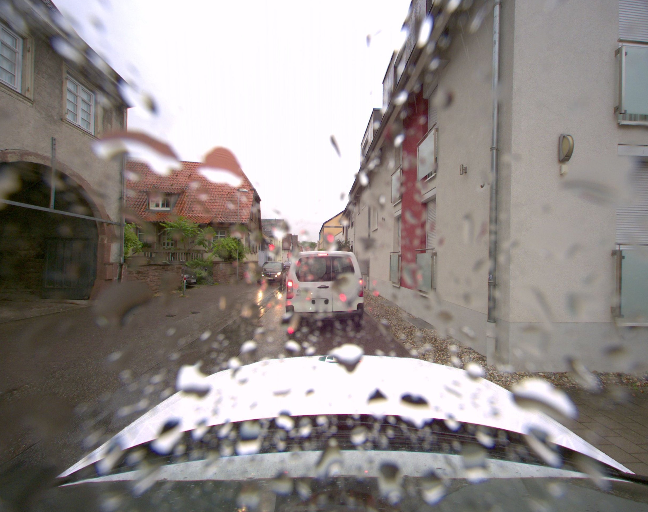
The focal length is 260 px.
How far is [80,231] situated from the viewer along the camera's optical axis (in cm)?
867

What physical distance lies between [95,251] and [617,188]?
506 inches

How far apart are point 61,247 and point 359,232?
14162 mm

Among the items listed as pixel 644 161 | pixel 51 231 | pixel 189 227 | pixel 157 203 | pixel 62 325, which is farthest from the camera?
pixel 157 203

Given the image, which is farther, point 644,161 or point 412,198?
point 412,198

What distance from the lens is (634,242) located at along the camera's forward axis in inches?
148

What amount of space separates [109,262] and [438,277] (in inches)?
400

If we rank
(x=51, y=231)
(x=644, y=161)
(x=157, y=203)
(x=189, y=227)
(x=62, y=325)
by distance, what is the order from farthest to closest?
(x=157, y=203) → (x=189, y=227) → (x=51, y=231) → (x=62, y=325) → (x=644, y=161)

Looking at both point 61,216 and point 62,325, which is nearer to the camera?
point 62,325

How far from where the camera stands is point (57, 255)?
336 inches

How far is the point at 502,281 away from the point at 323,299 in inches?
130

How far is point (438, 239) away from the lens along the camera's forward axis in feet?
18.6

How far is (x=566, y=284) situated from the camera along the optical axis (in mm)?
3571

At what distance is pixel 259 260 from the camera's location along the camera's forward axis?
106 feet

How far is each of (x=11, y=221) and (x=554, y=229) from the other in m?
14.1

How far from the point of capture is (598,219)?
359 cm

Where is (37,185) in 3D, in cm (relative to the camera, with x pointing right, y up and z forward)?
(-897, 220, 857)

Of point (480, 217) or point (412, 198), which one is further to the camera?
point (412, 198)

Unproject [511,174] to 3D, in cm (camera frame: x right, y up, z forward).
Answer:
(269, 115, 355)

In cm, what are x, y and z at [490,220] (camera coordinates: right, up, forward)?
(253, 53, 374)

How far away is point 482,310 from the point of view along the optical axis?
13.5ft

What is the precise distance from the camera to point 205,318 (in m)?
7.07

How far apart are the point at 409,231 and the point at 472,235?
324 cm
